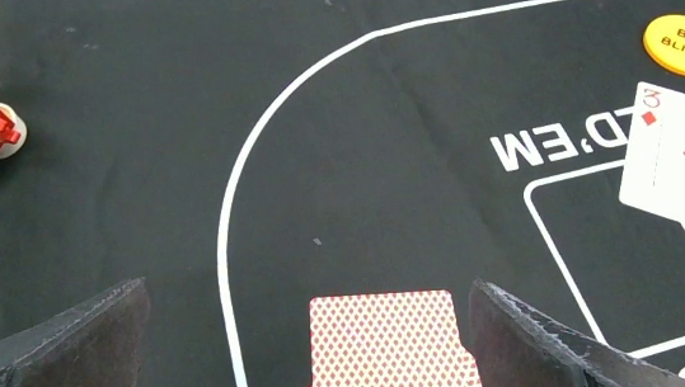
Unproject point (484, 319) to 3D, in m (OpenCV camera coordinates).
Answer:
(0.036, 0.031, 0.136)

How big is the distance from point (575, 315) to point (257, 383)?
0.141m

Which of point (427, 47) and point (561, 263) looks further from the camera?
point (427, 47)

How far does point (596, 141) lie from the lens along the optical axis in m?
0.291

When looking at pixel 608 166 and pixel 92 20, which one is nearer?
pixel 608 166

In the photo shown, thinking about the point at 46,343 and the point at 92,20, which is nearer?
the point at 46,343

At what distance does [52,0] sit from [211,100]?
0.455ft

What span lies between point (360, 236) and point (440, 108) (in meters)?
0.092

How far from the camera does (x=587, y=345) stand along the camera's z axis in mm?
103

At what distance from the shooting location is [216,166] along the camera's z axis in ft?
0.913

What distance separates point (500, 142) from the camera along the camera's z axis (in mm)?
290

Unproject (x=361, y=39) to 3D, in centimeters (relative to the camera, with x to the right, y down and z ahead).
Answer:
(1.1, -9.2, 32.9)

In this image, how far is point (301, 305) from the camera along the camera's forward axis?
0.239m

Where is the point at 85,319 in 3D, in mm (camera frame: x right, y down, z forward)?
(-54, 26, 112)

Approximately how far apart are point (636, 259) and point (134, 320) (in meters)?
0.224

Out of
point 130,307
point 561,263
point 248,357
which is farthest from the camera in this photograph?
point 561,263

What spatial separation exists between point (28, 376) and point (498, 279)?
20.2 cm

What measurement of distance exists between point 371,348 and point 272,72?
16.7cm

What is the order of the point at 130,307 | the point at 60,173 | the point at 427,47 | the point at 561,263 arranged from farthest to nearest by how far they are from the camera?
1. the point at 427,47
2. the point at 60,173
3. the point at 561,263
4. the point at 130,307

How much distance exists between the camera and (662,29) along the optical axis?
1.097ft

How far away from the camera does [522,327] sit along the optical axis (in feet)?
0.368

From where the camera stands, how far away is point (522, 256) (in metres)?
0.254

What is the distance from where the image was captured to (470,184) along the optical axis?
0.275 meters
